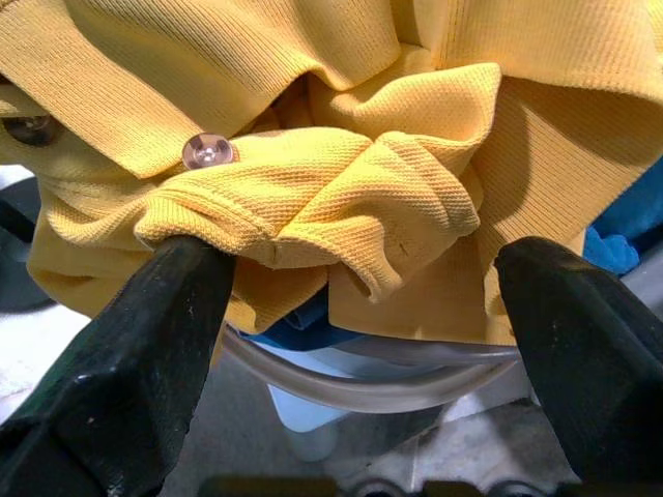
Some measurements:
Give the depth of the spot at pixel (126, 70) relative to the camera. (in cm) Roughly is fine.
Estimated at 10cm.
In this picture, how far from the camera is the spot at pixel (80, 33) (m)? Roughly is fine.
The camera is 0.10m from the spot at pixel (80, 33).
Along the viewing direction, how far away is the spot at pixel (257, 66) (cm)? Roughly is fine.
About 10cm.
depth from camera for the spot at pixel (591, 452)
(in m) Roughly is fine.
Depth: 0.07m.
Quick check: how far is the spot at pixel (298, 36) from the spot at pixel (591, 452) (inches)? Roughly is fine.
roughly 4in
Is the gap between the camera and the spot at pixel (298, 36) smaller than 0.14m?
yes
